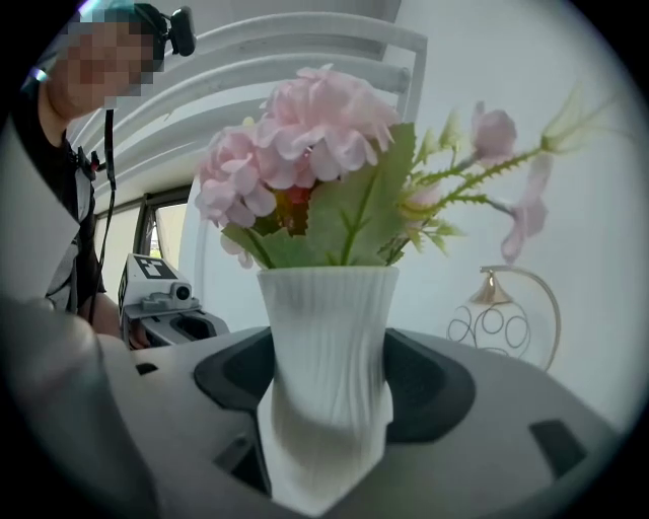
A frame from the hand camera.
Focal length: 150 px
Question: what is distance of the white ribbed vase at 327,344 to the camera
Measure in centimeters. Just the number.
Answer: 6.4

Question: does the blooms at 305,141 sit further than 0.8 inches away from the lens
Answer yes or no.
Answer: yes

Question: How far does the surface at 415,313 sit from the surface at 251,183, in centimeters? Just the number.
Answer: 64.3

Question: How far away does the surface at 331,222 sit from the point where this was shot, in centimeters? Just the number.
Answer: 6.7

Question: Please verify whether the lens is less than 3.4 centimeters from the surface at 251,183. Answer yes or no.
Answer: no

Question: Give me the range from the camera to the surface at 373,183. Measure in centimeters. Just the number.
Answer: 6.1

